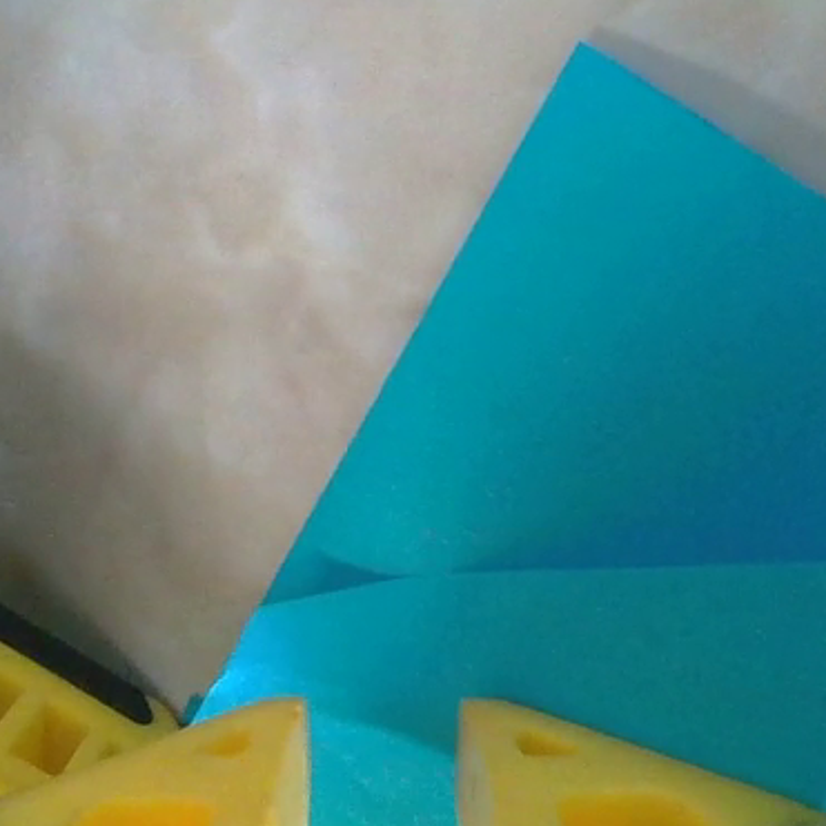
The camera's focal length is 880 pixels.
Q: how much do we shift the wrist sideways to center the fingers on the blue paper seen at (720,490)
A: right: 0.028 m
